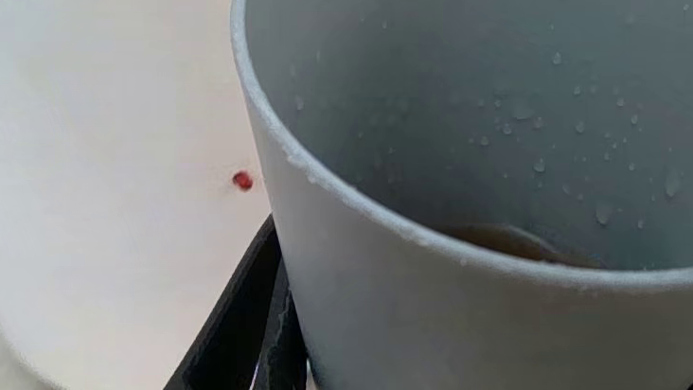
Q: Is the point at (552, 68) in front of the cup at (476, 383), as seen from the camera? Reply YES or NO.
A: NO
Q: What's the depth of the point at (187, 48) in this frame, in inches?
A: It's roughly 7.4 inches from the lens.
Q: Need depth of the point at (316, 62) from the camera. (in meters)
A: It's about 0.091 meters away.
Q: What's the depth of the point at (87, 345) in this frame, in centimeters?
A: Somewhere near 27.2 centimeters.
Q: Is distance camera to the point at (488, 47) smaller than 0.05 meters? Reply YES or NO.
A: NO
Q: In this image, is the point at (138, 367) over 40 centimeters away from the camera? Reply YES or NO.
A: NO
